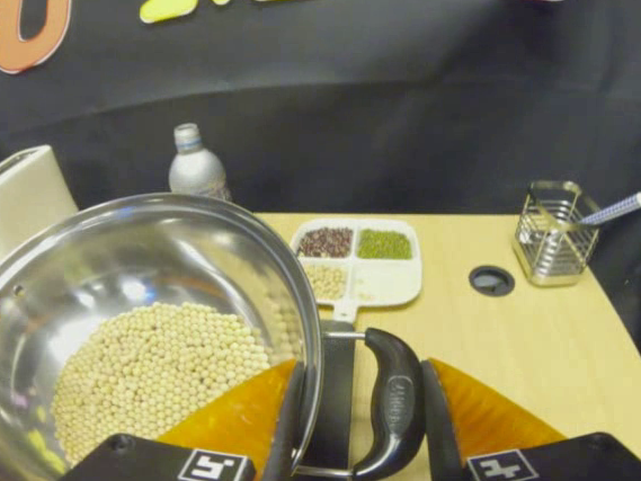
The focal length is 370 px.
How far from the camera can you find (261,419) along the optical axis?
0.313 feet

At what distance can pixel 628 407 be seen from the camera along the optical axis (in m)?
0.195

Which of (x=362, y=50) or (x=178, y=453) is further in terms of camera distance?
(x=362, y=50)

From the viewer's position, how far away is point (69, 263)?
23.4 centimetres

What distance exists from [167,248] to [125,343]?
82 millimetres

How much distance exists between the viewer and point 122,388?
0.182m

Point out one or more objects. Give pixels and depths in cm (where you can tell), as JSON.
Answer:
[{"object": "black induction cooktop", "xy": [334, 395], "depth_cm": 24.8}, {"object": "wire holder", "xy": [550, 231]}, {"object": "pot", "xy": [126, 259], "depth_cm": 24.4}]

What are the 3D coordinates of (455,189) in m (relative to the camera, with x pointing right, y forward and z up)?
(0.240, 0.603, 0.101)

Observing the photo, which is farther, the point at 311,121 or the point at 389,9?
the point at 311,121

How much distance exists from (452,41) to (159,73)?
502mm

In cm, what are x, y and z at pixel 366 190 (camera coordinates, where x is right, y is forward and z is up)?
(8.2, 63.4, 10.0)

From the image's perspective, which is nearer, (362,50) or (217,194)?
(217,194)

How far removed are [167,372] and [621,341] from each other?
1.322 feet

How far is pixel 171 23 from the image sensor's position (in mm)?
481

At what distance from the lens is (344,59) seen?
500 mm

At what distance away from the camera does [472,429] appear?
8.1cm

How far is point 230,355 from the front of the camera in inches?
7.88

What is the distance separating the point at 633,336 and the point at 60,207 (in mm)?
1297
